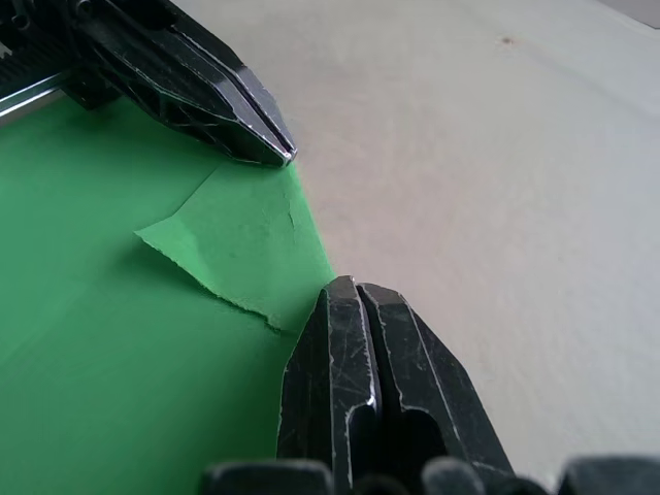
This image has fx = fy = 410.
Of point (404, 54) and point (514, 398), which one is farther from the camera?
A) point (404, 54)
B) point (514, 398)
A
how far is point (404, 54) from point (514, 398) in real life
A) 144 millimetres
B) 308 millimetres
A
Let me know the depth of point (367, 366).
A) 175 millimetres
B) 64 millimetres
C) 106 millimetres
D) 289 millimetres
B
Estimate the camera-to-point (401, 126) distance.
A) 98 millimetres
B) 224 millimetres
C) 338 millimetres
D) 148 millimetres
D
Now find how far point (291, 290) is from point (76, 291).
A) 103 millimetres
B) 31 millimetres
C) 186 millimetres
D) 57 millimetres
D
